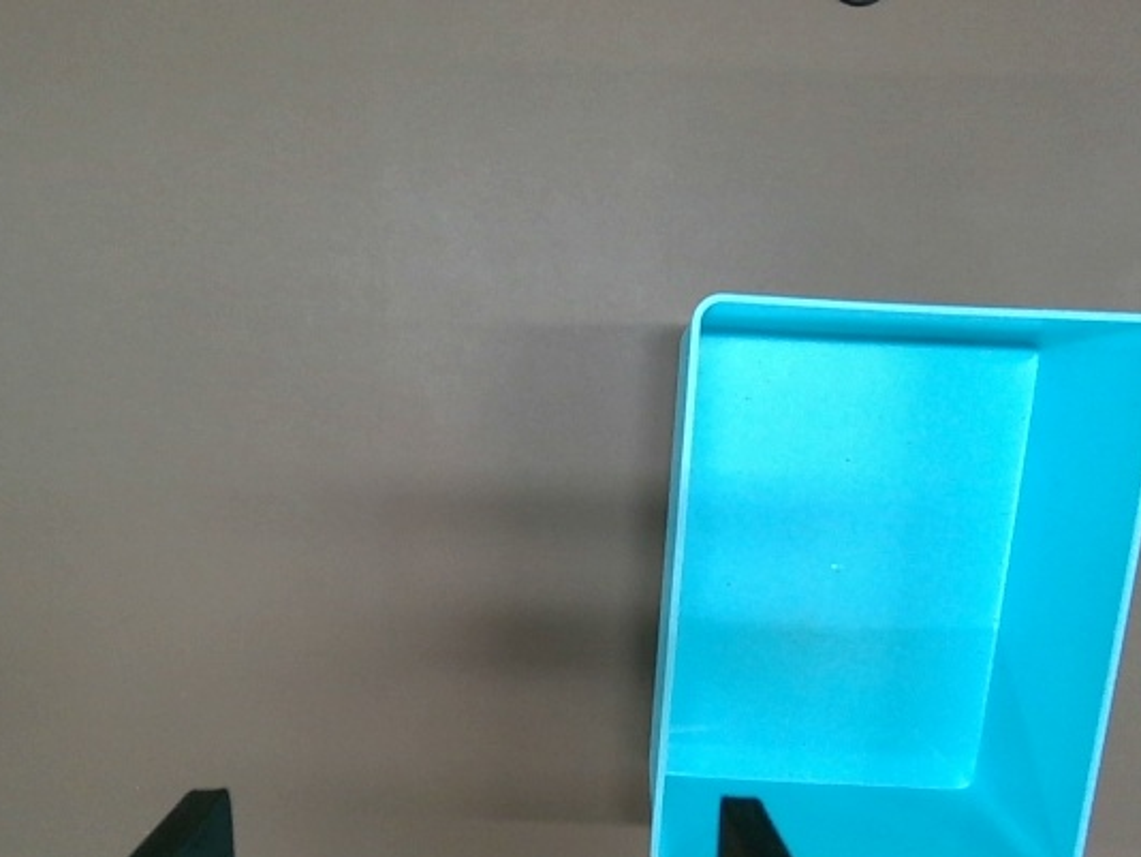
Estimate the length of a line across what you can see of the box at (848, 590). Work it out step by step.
Actual size ≈ 24.6 cm
Opposite edges: (666, 577), (1126, 610)
Size in pixels = √((1126 − 666)² + (610 − 577)²) = 461 px
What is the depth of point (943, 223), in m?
0.498
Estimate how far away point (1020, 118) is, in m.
0.487
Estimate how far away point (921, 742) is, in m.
0.554
